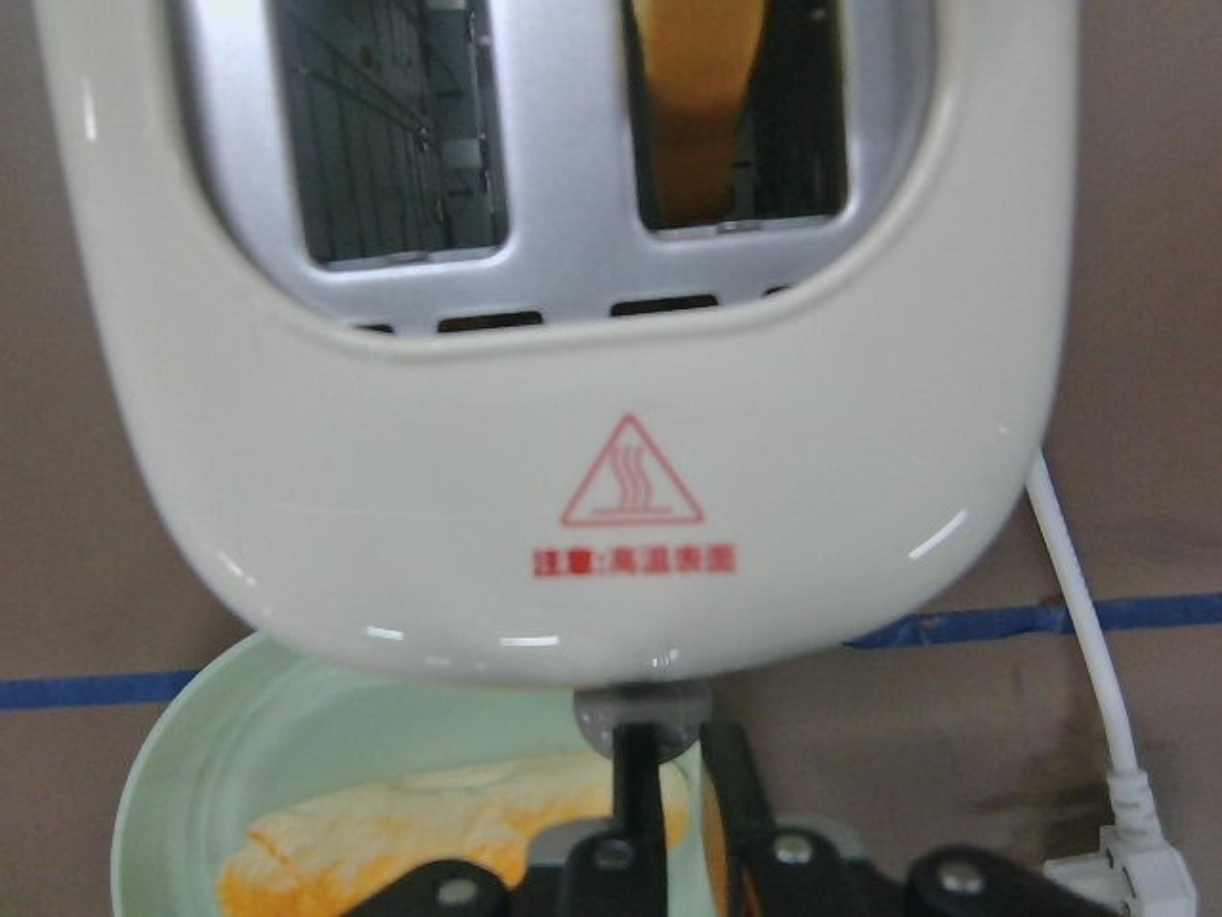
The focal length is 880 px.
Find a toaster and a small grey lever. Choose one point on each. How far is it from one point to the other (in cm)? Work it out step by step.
Toaster: pixel (611, 384), depth ~ 10.9 cm
Small grey lever: pixel (642, 709), depth ~ 14.2 cm
Gap in the image plane ~ 5.0 cm
Depth gap = 14.2 - 10.9 = 3.3 cm
Total distance = sqrt(gap in the image plane**2 + depth gap**2) = sqrt(5.0**2 + 3.3**2) = 6.0 cm
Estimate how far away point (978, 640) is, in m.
0.28
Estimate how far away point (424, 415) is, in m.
0.11
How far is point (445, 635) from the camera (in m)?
0.12
